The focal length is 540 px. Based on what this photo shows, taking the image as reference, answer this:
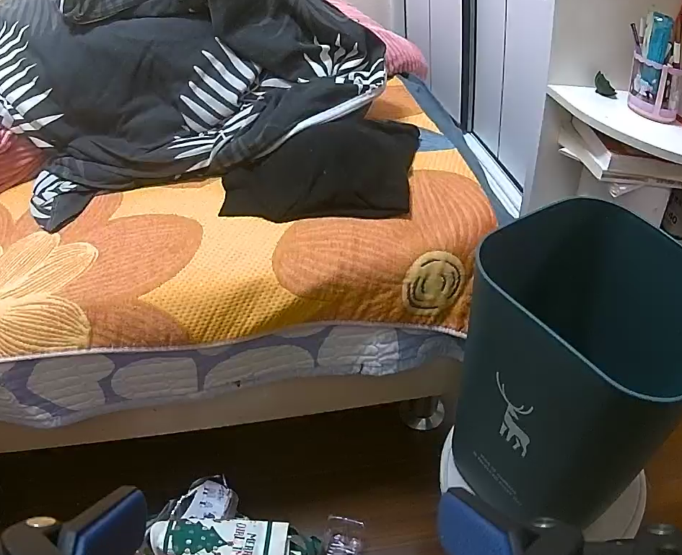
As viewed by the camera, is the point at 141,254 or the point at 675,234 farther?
the point at 675,234

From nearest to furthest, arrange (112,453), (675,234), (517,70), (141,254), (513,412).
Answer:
(513,412), (141,254), (112,453), (675,234), (517,70)

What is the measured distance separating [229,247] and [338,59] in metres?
0.36

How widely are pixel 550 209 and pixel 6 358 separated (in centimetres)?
61.3

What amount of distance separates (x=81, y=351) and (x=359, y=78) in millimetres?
515

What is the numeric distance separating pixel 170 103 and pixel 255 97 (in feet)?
0.40

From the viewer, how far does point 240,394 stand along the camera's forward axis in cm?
64.1

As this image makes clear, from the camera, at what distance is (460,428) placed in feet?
1.87

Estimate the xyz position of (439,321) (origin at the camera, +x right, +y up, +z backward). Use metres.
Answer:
(0.111, -0.048, -0.603)

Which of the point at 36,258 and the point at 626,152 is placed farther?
the point at 626,152

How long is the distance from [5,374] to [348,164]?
47.5 centimetres

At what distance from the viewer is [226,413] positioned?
2.147ft

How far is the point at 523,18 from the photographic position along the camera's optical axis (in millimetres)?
1029

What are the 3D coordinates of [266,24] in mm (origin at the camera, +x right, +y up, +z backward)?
(-100, 373, -718)

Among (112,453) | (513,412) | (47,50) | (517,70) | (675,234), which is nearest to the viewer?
(513,412)

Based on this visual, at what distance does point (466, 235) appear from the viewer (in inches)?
23.48

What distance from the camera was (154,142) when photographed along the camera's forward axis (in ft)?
2.37

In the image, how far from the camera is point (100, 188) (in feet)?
2.32

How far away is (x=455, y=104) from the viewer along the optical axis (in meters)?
1.50

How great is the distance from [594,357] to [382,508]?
380 millimetres

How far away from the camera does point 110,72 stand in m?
0.70

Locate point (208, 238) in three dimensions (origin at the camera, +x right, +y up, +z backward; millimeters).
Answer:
(-151, 48, -607)

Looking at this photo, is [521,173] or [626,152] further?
[521,173]
